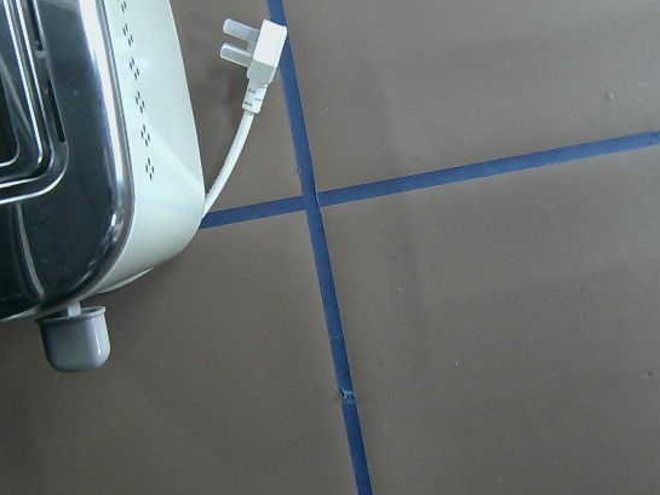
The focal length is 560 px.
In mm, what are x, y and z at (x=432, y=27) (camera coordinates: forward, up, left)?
(365, 143, -67)

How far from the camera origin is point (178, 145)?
28.2 centimetres

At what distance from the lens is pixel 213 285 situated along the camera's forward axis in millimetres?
371

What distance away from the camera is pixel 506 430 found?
390 mm

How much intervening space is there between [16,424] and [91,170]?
26.7cm

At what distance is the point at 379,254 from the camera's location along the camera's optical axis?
37.5cm

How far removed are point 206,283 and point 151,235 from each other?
140 mm

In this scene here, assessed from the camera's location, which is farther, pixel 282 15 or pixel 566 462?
pixel 566 462

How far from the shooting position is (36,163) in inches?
7.29

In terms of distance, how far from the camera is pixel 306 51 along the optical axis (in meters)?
0.36

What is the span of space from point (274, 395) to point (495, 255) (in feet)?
0.57

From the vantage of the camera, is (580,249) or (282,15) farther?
(580,249)

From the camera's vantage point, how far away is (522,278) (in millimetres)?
382

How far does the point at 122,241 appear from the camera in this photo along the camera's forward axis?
0.20 m

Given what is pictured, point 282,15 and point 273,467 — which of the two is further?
point 273,467

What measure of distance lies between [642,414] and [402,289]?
0.613 ft

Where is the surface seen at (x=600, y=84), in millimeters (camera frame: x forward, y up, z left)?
(374, 108, -177)

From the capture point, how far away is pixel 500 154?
374mm

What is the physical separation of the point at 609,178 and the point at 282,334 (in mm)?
241

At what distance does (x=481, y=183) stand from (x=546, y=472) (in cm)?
20.3

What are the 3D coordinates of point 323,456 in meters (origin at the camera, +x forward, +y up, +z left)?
(0.384, -0.142, 0.004)
